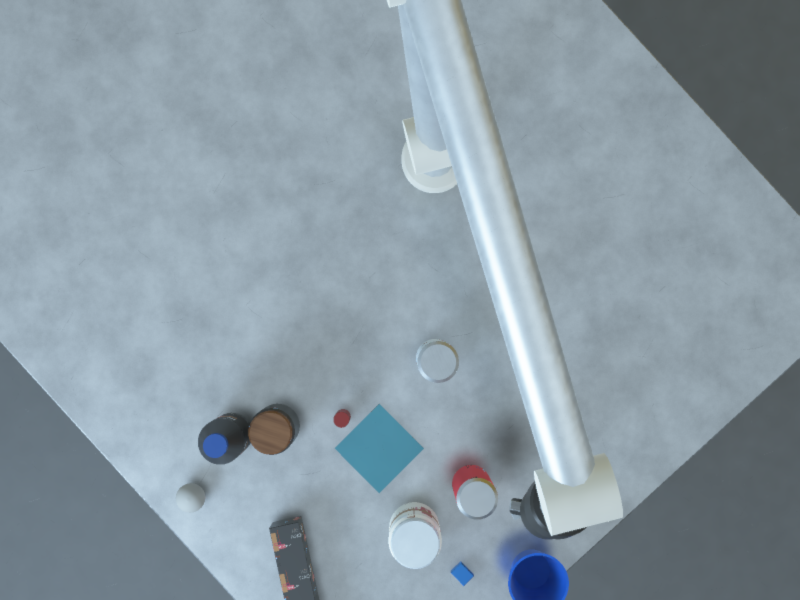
closer: the jar at (273, 429) or the surface at (445, 54): the surface at (445, 54)
the surface at (249, 38) to the ball at (190, 497) straight line: 63 cm
the can at (437, 360) depth from viewpoint: 147 cm
the tile at (379, 448) depth value: 160 cm
estimated 3D distance, the tile at (379, 448) to the jar at (273, 429): 17 cm
Euclidean the surface at (445, 54)–the can at (437, 360): 51 cm
